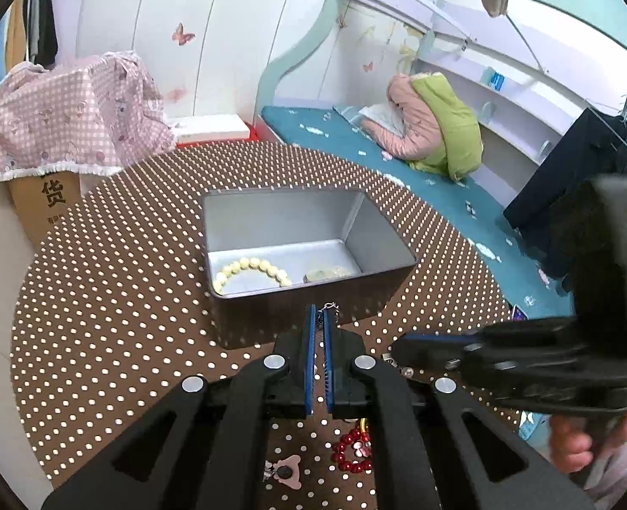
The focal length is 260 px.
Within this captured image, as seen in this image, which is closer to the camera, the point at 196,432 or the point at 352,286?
the point at 196,432

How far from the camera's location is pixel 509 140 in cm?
107.9

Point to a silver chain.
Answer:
[329,306]

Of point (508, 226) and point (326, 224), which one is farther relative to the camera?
point (508, 226)

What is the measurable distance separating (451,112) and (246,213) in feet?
4.46

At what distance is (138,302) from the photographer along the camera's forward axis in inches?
6.72

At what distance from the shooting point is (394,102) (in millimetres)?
1254

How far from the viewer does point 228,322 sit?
0.460 ft

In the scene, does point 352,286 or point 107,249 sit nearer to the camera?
point 352,286

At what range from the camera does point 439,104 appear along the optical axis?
1075 mm

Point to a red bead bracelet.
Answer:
(352, 451)

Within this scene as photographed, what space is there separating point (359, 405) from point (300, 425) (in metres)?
0.11

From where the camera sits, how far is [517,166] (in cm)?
113.6

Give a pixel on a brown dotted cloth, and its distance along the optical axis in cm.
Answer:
(106,311), 15.5 cm

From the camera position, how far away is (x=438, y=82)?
3.485 ft

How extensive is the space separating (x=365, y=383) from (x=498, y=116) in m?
1.75

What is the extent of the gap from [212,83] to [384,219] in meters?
1.43

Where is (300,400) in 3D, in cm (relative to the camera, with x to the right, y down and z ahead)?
(-0.4, 4.2, 6.7)

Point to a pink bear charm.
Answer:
(289, 475)

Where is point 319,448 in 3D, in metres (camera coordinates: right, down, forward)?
(0.003, 0.125, 0.134)

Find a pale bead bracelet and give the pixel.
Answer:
(250, 264)

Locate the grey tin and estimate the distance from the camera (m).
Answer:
(284,218), 0.221 m

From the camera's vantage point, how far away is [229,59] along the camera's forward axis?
3.470 feet
